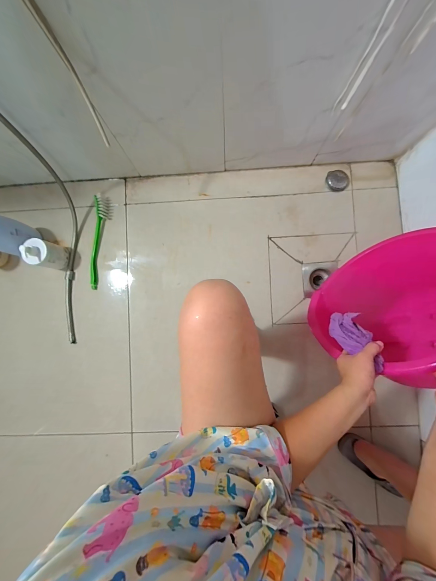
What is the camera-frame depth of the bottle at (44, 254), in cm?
75.6
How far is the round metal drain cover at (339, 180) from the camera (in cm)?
81.1
